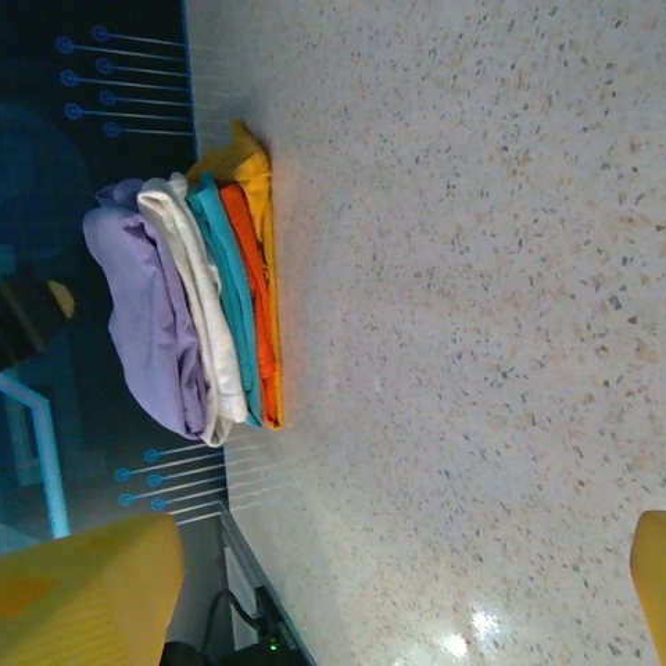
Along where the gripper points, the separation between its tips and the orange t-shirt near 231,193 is 35 centimeters.
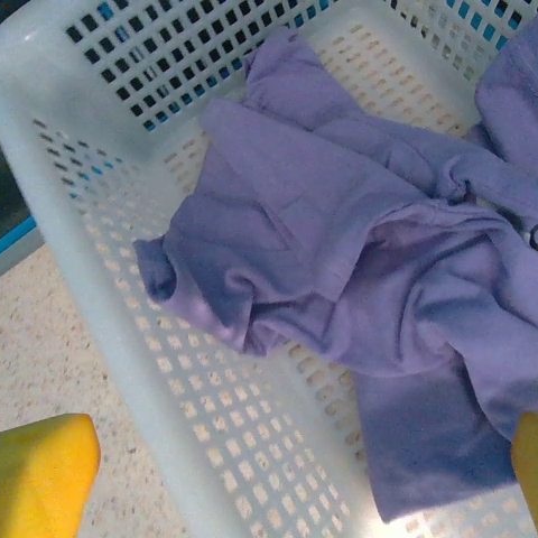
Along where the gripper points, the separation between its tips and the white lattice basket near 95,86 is 20 centimeters.
